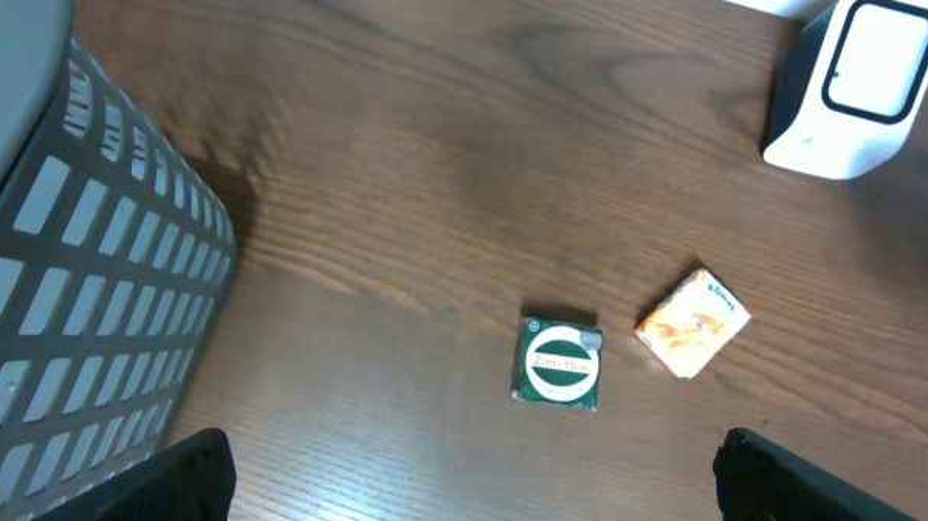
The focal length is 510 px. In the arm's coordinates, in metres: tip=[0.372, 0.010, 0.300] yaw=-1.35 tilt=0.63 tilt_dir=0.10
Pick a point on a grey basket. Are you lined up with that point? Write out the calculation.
Grey basket: pixel (103, 247)
Where the gripper would land if lowered vertically: (433, 387)
Offset right in the image ≈ -0.142 m
Offset up in the image ≈ 0.065 m
Image right, in the arm's axes = (cos(yaw), sin(yaw)) = (cos(-1.35), sin(-1.35)) = (0.219, -0.976)
Image up, in the arm's axes = (-sin(yaw), cos(yaw)) = (0.976, 0.219)
Move = offset right · image right + offset up · image up = -0.142 · (0.219, -0.976) + 0.065 · (0.976, 0.219) = (0.032, 0.153) m
Target = tip + move = (0.372, 0.010) + (0.032, 0.153) = (0.404, 0.163) m
Distance to move = √(0.032² + 0.153²) = 0.156 m
Lined up (within 0.02 m)? 0.156 ≥ 0.02, so no
